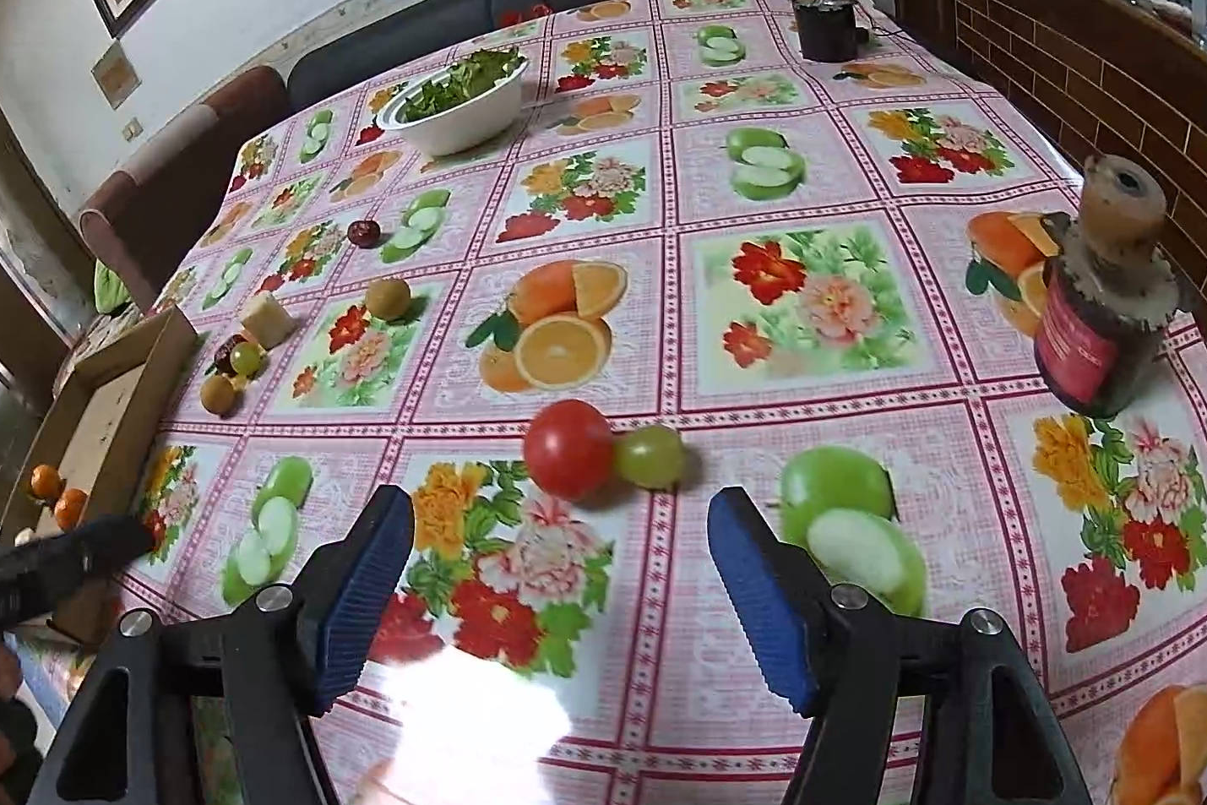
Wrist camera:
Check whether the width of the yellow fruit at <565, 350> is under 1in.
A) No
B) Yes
A

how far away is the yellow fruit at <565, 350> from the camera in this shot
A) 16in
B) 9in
B

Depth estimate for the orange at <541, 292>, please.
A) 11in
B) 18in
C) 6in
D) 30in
A

